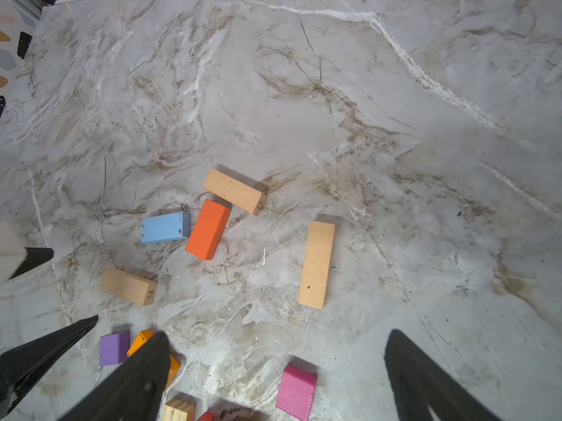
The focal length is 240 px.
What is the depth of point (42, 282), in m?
0.348
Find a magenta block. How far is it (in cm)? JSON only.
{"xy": [297, 391], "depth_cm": 20.6}
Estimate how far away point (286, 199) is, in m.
0.264
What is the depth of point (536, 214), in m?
0.196
